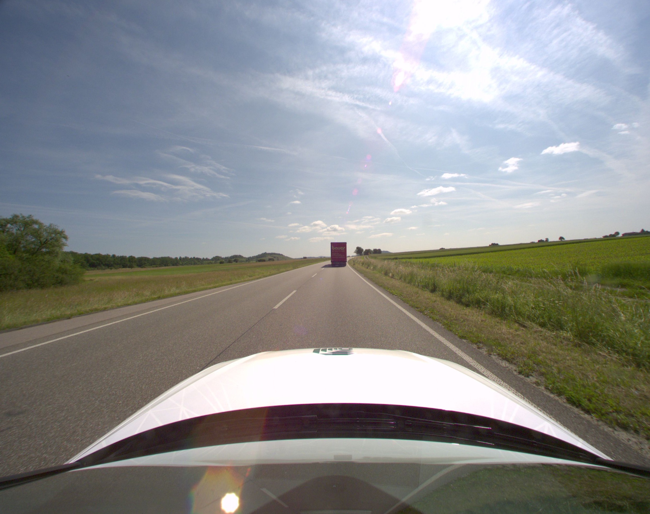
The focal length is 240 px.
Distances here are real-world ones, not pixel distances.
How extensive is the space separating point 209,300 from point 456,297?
9057 mm

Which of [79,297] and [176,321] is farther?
[79,297]

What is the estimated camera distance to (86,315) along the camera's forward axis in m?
7.53

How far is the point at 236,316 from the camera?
6.37m

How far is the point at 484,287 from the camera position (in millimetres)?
7419

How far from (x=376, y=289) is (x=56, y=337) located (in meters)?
10.1

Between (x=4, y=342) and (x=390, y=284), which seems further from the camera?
(x=390, y=284)

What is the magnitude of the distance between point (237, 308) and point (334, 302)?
121 inches

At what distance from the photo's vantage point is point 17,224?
46475 mm

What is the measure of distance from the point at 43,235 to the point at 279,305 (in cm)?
6732

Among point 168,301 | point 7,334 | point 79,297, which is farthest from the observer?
point 79,297

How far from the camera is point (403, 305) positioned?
747cm

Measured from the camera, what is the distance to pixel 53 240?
154 ft

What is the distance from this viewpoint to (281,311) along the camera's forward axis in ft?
22.9

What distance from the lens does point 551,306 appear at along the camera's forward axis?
210 inches

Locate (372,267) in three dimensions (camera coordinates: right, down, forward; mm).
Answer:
(5414, 1479, 30827)

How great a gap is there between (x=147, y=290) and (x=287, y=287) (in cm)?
1280

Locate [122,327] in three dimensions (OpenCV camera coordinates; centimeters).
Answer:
(-488, 167, 573)

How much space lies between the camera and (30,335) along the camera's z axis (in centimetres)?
543

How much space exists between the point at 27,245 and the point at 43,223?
5.11 m

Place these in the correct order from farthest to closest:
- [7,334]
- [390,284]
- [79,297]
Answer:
[79,297], [390,284], [7,334]

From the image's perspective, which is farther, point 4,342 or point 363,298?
point 363,298

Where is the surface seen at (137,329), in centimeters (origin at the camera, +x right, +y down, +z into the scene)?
(-440, 167, 556)
